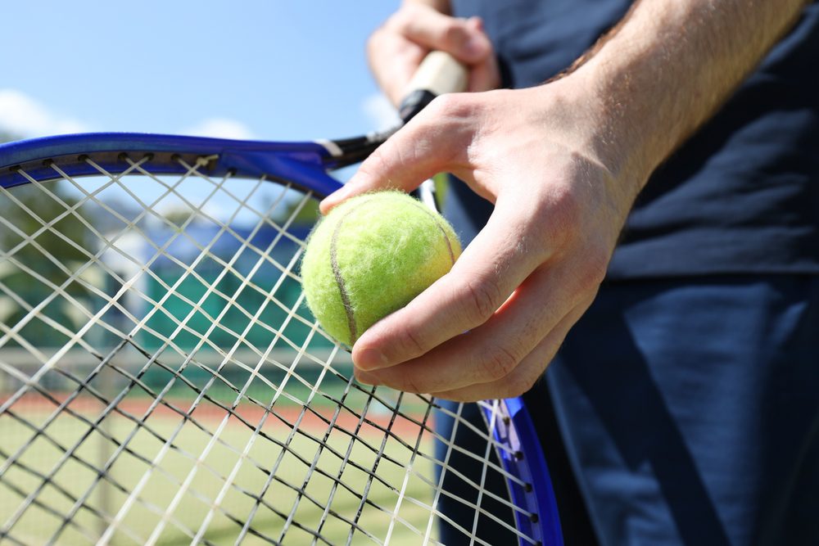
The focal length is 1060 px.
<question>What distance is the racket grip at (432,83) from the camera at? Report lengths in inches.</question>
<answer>26.3 inches</answer>
